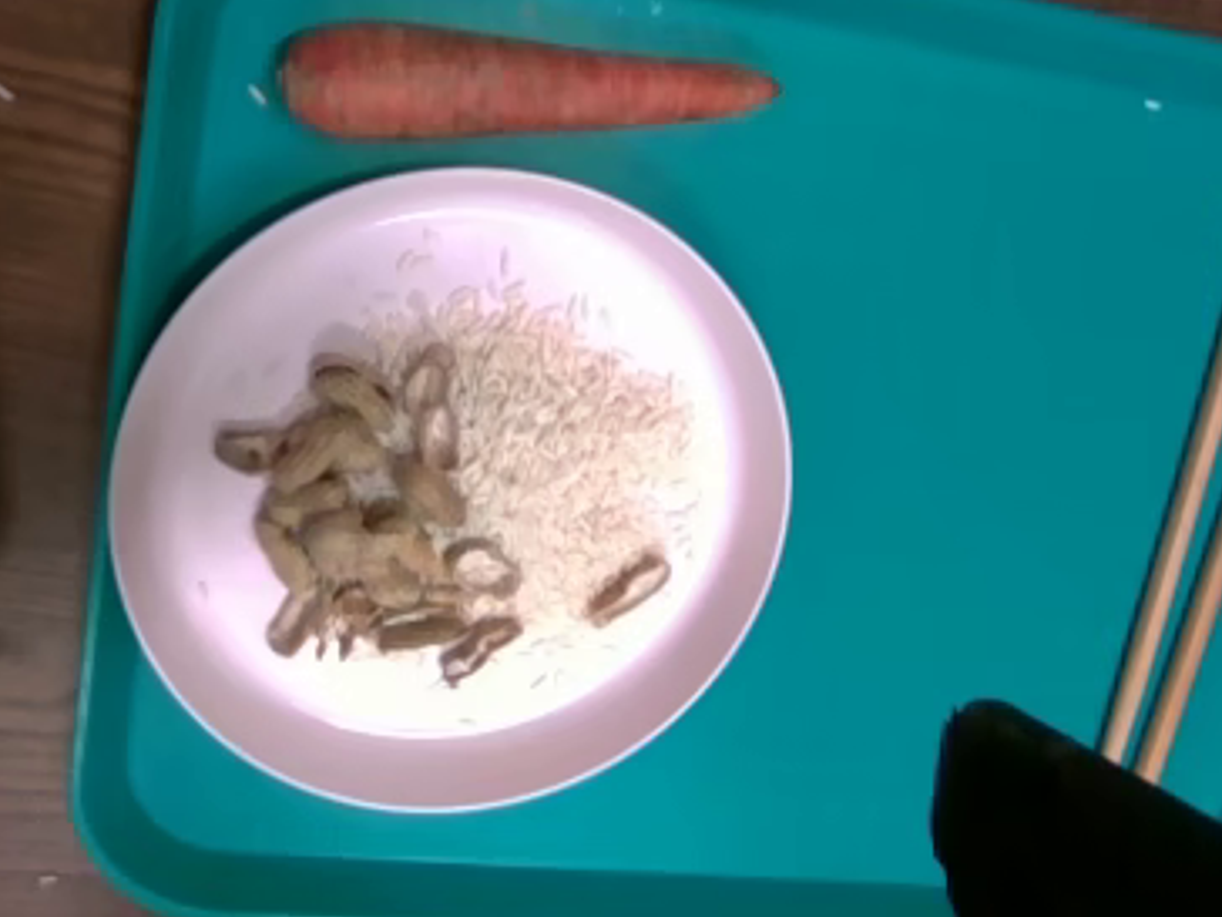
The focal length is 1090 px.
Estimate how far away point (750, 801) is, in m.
0.36
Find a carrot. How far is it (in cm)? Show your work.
Location: (387, 82)
Opposite edges: (280, 80), (770, 80)
Size in the image = 770 - 280 = 490 px
Actual size: about 12.7 cm
Distance from the camera = focal length * actual size / size in the image = 1090 * 12.7 / 490 = 28.3 cm
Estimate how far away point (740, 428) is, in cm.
31.2
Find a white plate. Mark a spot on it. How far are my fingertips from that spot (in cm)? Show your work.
Where the fingertips would meet: at (443, 742), depth: about 9.5 cm
White plate: at (424, 233), depth: about 28.8 cm
Ahead = object depth - fingertip depth = 28.8 - 9.5 = 19.3 cm
Right of the fingertips: about -0.7 cm
Down from the fingertips: about -6.6 cm
Straight-line distance = sqrt(ahead^2 + right^2 + down^2) = sqrt(19.3^2 + (-0.7)^2 + (-6.6)^2) = 20.4 cm
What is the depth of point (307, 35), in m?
0.26
